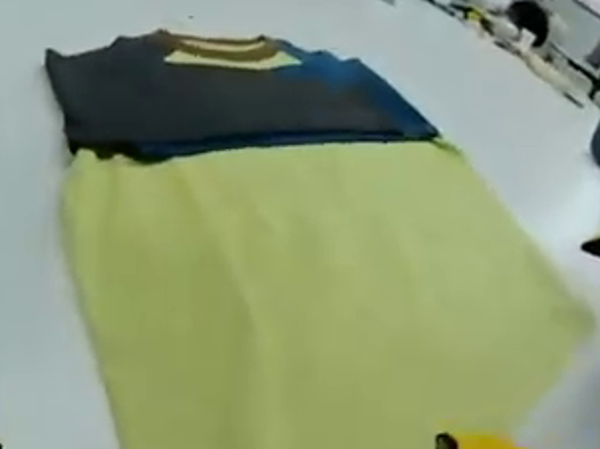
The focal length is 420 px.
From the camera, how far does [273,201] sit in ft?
0.849

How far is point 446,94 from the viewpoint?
21.46 inches

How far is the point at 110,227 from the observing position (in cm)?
20.4

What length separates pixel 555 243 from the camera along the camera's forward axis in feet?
1.228

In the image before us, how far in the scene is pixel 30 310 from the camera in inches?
6.19

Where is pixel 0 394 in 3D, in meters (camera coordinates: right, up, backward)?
(-0.117, -0.068, -0.127)

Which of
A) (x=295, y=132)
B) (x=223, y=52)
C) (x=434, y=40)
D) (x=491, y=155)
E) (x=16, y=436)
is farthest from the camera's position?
(x=434, y=40)

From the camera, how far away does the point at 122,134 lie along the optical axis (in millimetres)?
247

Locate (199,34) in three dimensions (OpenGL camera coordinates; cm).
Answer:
(-10.0, 20.9, -42.0)

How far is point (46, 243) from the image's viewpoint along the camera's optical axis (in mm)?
184

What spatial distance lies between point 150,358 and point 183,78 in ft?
0.799

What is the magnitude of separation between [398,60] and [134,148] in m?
0.459

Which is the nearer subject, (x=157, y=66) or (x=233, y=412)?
(x=233, y=412)

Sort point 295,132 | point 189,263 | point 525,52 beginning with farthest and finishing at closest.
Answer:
1. point 525,52
2. point 295,132
3. point 189,263

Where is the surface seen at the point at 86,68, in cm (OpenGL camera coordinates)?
(-16.9, 13.4, -30.0)

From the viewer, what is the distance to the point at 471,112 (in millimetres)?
536

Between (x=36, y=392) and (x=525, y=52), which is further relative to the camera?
(x=525, y=52)

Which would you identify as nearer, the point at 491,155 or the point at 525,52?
the point at 491,155

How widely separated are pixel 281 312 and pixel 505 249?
219 mm

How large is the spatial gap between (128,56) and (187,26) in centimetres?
12.5

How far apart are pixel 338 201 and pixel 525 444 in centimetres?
19.7

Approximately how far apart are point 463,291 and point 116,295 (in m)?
0.215

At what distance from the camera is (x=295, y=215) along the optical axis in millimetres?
258
